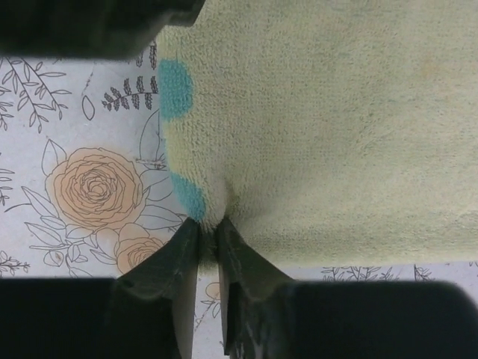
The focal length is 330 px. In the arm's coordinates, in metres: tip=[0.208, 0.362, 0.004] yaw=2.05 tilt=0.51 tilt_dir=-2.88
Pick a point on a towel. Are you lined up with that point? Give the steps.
Towel: pixel (341, 106)
Spot straight below the gripper: (207, 221)
Offset right in the image: about 0.051 m
Offset up in the image: about 0.053 m
Image right, in the arm's axes = (cos(yaw), sin(yaw)) = (cos(2.05), sin(2.05)) = (-0.461, 0.887)
Image up, in the arm's axes = (-sin(yaw), cos(yaw)) = (-0.887, -0.461)
Move = offset right * image right + offset up * image up = 0.051 * (-0.461, 0.887) + 0.053 * (-0.887, -0.461) = (-0.071, 0.021) m
Target = tip + move = (0.208, 0.362) + (-0.071, 0.021) = (0.137, 0.383) m
Length of the move = sqrt((-0.071)^2 + 0.021^2) = 0.074 m
Lined up (within 0.02 m)? 0.074 >= 0.02, so no
